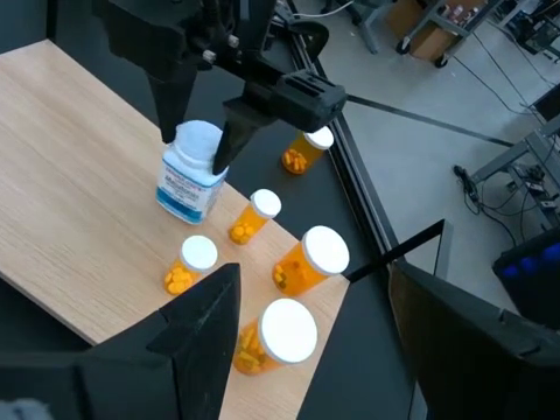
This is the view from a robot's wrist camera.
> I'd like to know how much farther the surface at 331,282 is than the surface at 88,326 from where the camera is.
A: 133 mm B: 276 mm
A
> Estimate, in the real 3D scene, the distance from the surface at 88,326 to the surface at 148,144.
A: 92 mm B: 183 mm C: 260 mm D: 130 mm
B
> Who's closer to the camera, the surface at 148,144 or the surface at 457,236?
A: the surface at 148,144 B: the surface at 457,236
A
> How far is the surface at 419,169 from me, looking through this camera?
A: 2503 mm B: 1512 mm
A
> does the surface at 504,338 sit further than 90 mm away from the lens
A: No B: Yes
A
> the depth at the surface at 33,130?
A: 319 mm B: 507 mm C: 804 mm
A
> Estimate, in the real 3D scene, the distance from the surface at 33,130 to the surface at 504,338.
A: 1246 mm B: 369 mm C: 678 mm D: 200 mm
B
